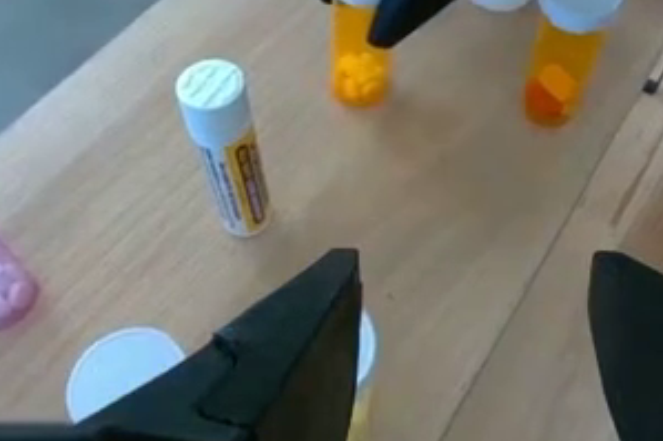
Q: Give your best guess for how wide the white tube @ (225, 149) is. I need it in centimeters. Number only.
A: 1.7
